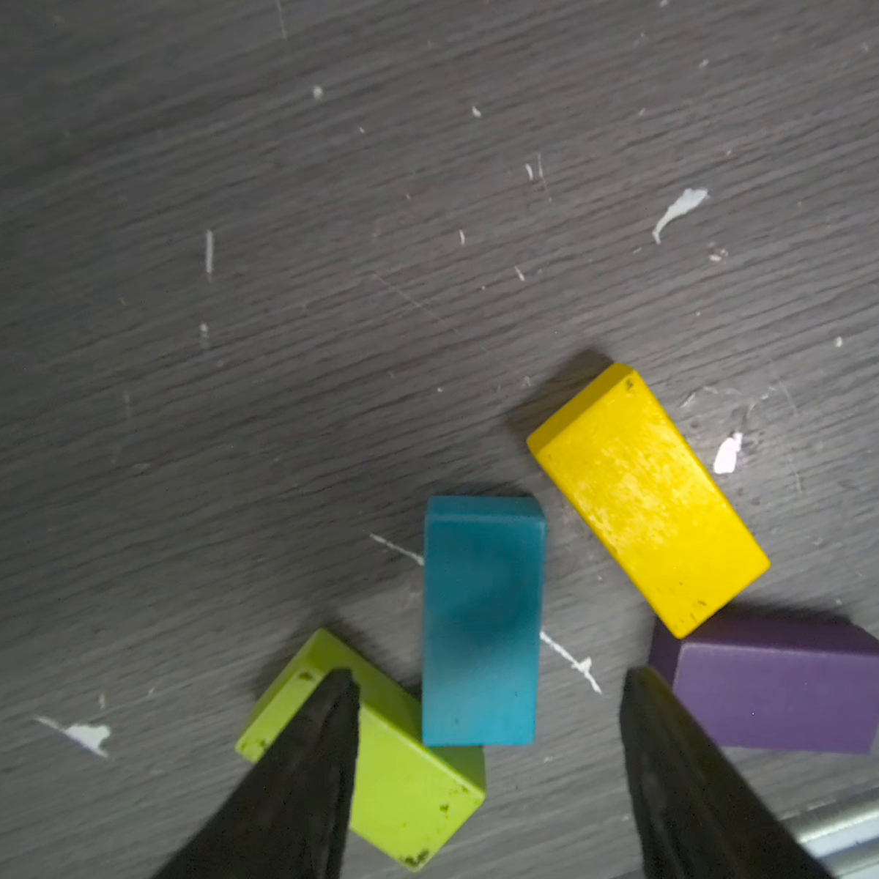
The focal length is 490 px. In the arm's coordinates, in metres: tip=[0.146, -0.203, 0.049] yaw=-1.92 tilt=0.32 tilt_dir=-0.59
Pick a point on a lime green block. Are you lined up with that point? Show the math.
Lime green block: pixel (421, 789)
Going straight down, the gripper lands at: (472, 630)
Gap right in the image ≈ -0.013 m
Gap up in the image ≈ -0.042 m
Image right, in the arm's axes = (cos(yaw), sin(yaw)) = (cos(-1.92), sin(-1.92)) = (-0.342, -0.940)
Image up, in the arm's axes = (-sin(yaw), cos(yaw)) = (0.940, -0.342)
Move = gap right * image right + gap up * image up = -0.013 * (-0.342, -0.940) + (-0.042) * (0.940, -0.342) = (-0.035, 0.027) m
New position = tip + move = (0.146, -0.203) + (-0.035, 0.027) = (0.111, -0.176) m
Distance to move = sqrt((-0.035)^2 + 0.027^2) = 0.044 m
Lined up (within 0.02 m)? 0.044 >= 0.02, so no
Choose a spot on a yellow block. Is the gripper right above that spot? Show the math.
Yellow block: pixel (612, 450)
Going straight down, the gripper lands at: (472, 630)
Gap right in the image ≈ 0.033 m
Gap up in the image ≈ 0.042 m
Image right, in the arm's axes = (cos(yaw), sin(yaw)) = (cos(-1.92), sin(-1.92)) = (-0.342, -0.940)
Image up, in the arm's axes = (-sin(yaw), cos(yaw)) = (0.940, -0.342)
Move = gap right * image right + gap up * image up = 0.033 * (-0.342, -0.940) + 0.042 * (0.940, -0.342) = (0.028, -0.045) m
New position = tip + move = (0.146, -0.203) + (0.028, -0.045) = (0.174, -0.248) m
Distance to move = sqrt(0.028^2 + (-0.045)^2) = 0.053 m
Lined up (within 0.02 m)? 0.053 >= 0.02, so no
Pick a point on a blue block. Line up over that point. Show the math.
Blue block: pixel (485, 535)
Going straight down, the gripper lands at: (472, 630)
Gap right in the image ≈ 0.003 m
Gap up in the image ≈ 0.023 m
Image right, in the arm's axes = (cos(yaw), sin(yaw)) = (cos(-1.92), sin(-1.92)) = (-0.342, -0.940)
Image up, in the arm's axes = (-sin(yaw), cos(yaw)) = (0.940, -0.342)
Move = gap right * image right + gap up * image up = 0.003 * (-0.342, -0.940) + 0.023 * (0.940, -0.342) = (0.021, -0.011) m
New position = tip + move = (0.146, -0.203) + (0.021, -0.011) = (0.167, -0.214) m
Distance to move = sqrt(0.021^2 + (-0.011)^2) = 0.024 m
Lined up before the move (within 0.02 m)? 0.024 >= 0.02, so no
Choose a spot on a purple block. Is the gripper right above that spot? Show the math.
Purple block: pixel (783, 685)
Going straight down, the gripper lands at: (472, 630)
Gap right in the image ≈ 0.080 m
Gap up in the image ≈ -0.019 m
Image right, in the arm's axes = (cos(yaw), sin(yaw)) = (cos(-1.92), sin(-1.92)) = (-0.342, -0.940)
Image up, in the arm's axes = (-sin(yaw), cos(yaw)) = (0.940, -0.342)
Move = gap right * image right + gap up * image up = 0.080 * (-0.342, -0.940) + (-0.019) * (0.940, -0.342) = (-0.045, -0.069) m
New position = tip + move = (0.146, -0.203) + (-0.045, -0.069) = (0.101, -0.272) m
Distance to move = sqrt((-0.045)^2 + (-0.069)^2) = 0.082 m
Lined up (within 0.02 m)? 0.082 >= 0.02, so no
